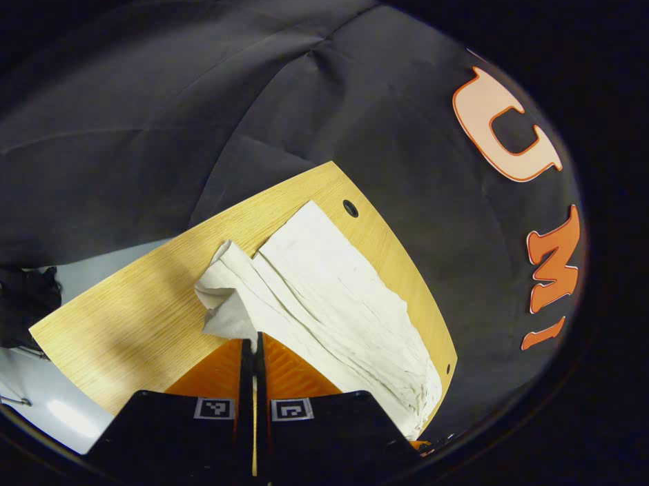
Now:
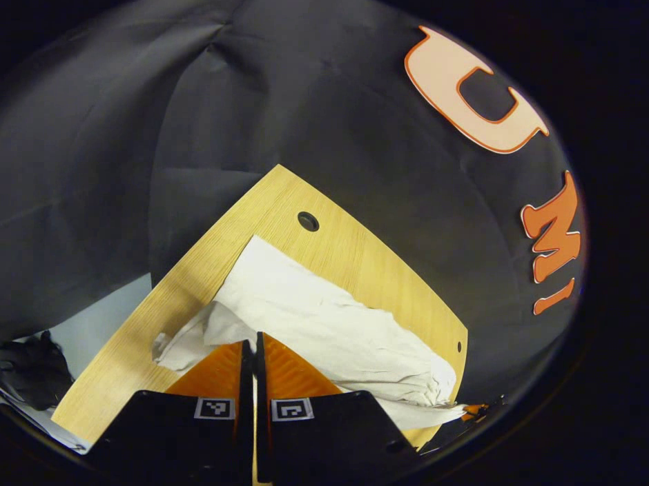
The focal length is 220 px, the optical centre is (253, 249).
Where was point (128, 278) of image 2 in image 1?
[161, 233]
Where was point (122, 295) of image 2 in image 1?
[144, 251]
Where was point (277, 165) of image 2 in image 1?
[330, 160]
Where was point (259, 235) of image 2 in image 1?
[314, 201]
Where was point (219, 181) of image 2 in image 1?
[280, 160]
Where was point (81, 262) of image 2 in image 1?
[127, 199]
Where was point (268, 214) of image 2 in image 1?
[321, 191]
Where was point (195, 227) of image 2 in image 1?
[243, 199]
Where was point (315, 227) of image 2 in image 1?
[355, 214]
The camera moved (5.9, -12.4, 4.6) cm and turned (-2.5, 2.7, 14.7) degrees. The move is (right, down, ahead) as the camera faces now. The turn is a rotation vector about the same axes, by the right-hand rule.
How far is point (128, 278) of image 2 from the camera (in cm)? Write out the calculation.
In image 1: (161, 233)
Lens distortion: too large to triangulate
Depth ≈ 78.6 cm
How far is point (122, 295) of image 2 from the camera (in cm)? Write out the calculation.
In image 1: (144, 251)
Lens distortion: too large to triangulate
Depth ≈ 79.8 cm
